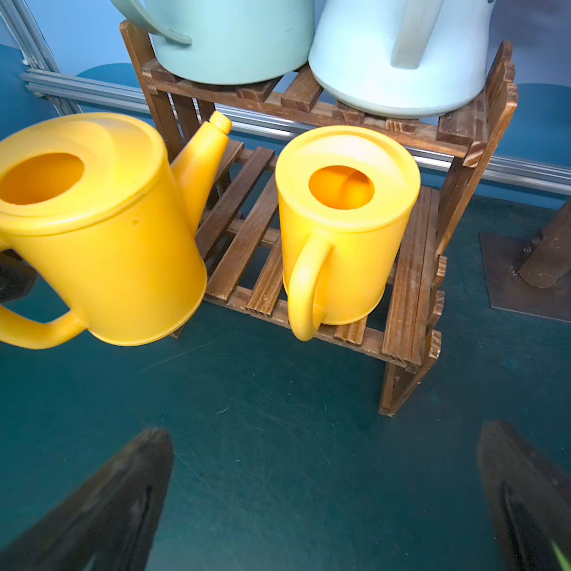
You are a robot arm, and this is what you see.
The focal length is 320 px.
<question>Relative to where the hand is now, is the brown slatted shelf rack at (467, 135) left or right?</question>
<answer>right</answer>
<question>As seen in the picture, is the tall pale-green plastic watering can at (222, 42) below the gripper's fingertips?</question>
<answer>no</answer>
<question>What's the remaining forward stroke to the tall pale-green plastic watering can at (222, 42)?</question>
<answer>214 mm</answer>
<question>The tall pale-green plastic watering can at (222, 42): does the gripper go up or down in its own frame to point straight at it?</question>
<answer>up</answer>
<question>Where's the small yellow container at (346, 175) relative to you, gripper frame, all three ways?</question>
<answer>18 mm right, 45 mm up, 159 mm forward</answer>
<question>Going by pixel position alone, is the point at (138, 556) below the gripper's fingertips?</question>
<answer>yes</answer>
